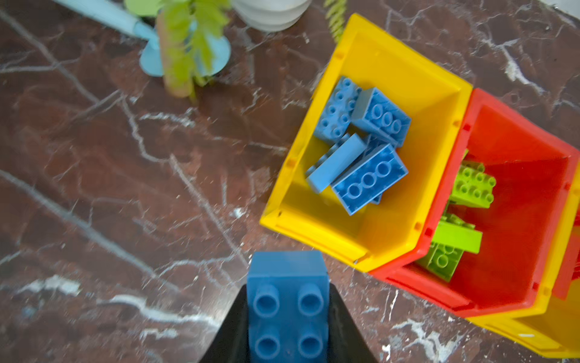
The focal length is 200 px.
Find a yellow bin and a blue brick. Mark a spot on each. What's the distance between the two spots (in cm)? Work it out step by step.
Yellow bin: pixel (367, 238), depth ≈ 21.8 cm
Blue brick: pixel (288, 285), depth ≈ 7.9 cm
Difference across the image ≈ 8.7 cm
Depth difference = 21.8 − 7.9 = 13.9 cm
Distance = √(difference across the image² + depth difference²) = √(8.7² + 13.9²) = 16.4 cm
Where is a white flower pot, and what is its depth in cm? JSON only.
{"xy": [270, 15], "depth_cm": 19.9}
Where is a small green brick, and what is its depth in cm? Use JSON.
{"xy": [472, 193], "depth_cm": 20.5}
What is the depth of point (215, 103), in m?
0.22
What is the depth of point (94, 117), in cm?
21.0
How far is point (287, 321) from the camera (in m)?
0.08
